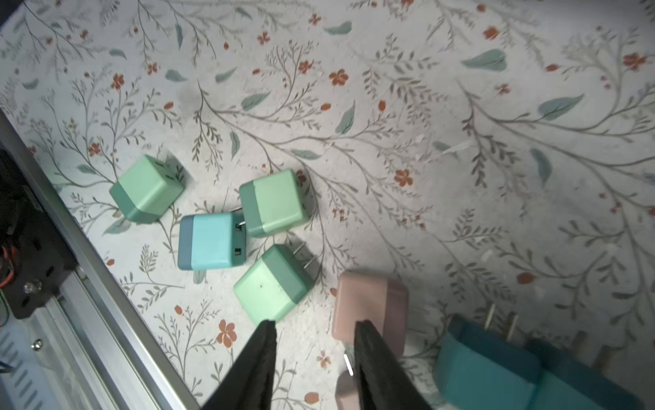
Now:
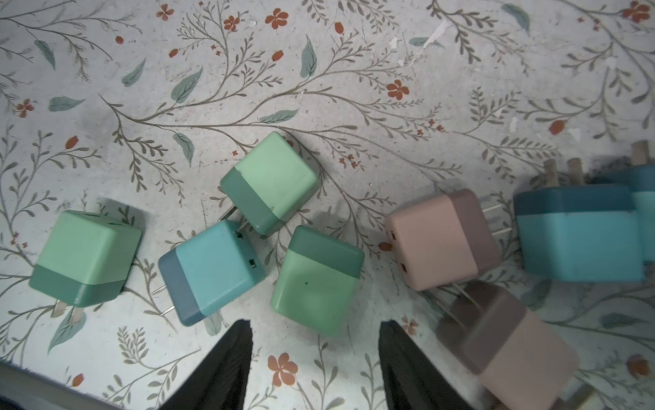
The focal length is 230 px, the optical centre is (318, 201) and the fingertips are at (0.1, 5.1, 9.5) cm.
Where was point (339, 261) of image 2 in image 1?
[287, 285]
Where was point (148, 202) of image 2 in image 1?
[195, 171]
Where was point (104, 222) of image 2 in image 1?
[163, 174]
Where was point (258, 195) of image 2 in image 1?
[258, 209]
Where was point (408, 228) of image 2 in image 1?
[346, 290]
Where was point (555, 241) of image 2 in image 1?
[451, 367]
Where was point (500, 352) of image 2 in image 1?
out of view
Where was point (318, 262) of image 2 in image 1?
[274, 277]
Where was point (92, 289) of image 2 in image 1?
[140, 213]
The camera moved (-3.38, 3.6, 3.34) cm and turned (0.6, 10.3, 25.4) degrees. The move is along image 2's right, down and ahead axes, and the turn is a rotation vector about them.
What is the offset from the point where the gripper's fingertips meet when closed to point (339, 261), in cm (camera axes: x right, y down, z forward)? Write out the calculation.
Same point in image 1: (287, 285)
Lens distortion: small
With the camera's turn undone = (287, 285) rotated by (-0.6, -10.3, -25.4) degrees = (286, 304)
Disparity in x = 286 - 339 = -53 px
Pixels from centre = 286 - 318 = -32 px
Depth = (focal length · move right - pixels from centre · move ahead) / disparity = (230 · (-3.38) - (-32) · 3.34) / (-53) = (-777.4 - (-106.88)) / (-53) = -670.52 / (-53) = 12.7 cm
Right of the camera ≈ 1.2 cm
Down from the camera ≈ 3.1 cm
Offset = (right, down, depth) - fingertips = (1.2, 3.1, 12.7) - (0.1, 5.1, 9.5) = (1.1, -2.0, 3.2) cm
Between the fingers? no
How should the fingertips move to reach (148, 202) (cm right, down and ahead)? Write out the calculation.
Same point in image 1: (195, 171)
Lens distortion: small
With the camera's turn undone = (195, 171) rotated by (-0.6, -10.3, -25.4) degrees = (136, 242)
Disparity in y = 242 - 202 = 40 px
Pixels from centre = 242 - 201 = 41 px
Depth = (focal length · move down - pixels from centre · move ahead) / disparity = (230 · 3.6 - 41 · 3.34) / 40 = (828 - 136.94) / 40 = 691.06 / 40 = 17.3 cm
Right of the camera = (x - centre x) · depth / focal length = (148 - 318) · 17.3 / 230 = -12.8 cm
Down from the camera = (y - centre y) · depth / focal length = (202 - 201) · 17.3 / 230 = 0.1 cm
Offset = (right, down, depth) - fingertips = (-12.8, 0.1, 17.3) - (0.1, 5.1, 9.5) = (-12.9, -5.0, 7.8) cm
Between the fingers? no
